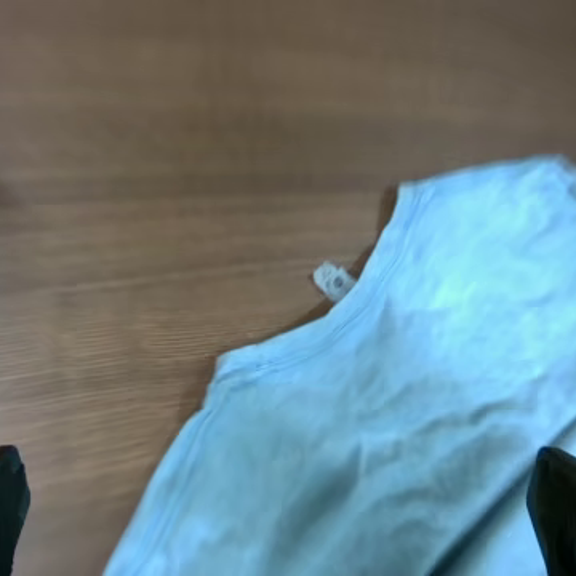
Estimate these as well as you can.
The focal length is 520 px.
**How far away does the small white tag sit from the point where this was shot?
A) 0.319 m B) 0.148 m**
A

**What lateral correction lines the TCP up with the cloth @ (351, 455)?
A) 0.041 m to the right B) 0.041 m to the left**
A

**Along the gripper's pointing direction, how far is the fingertip plane from the cloth @ (351, 455)?
A) 0.160 m B) 0.282 m**
A

